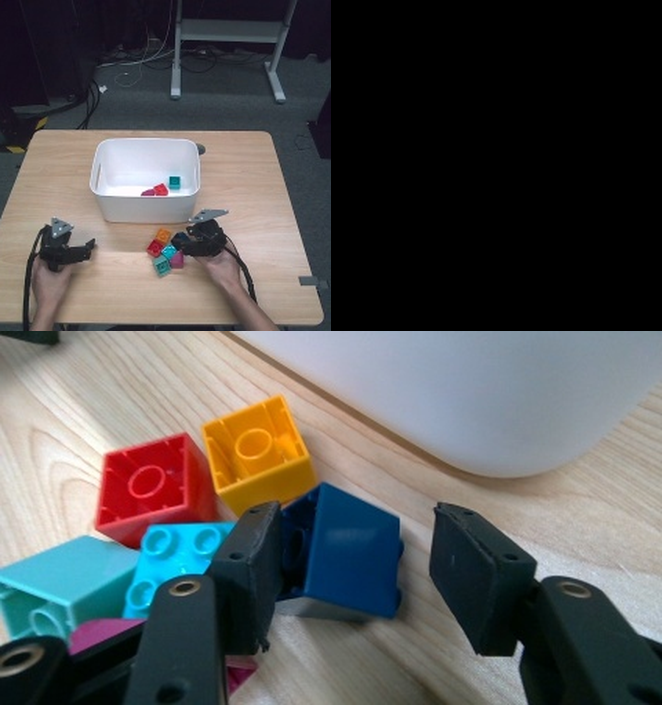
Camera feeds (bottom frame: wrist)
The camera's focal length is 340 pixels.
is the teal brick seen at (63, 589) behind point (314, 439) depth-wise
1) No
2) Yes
1
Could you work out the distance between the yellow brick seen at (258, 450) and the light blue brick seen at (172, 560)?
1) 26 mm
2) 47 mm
2
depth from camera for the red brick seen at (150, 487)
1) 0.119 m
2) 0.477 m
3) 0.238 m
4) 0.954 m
1
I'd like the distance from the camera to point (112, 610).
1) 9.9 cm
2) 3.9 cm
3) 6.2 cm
1
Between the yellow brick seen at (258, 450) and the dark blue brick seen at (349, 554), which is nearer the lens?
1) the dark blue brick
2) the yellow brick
1
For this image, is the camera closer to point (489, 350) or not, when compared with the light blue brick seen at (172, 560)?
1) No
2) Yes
2
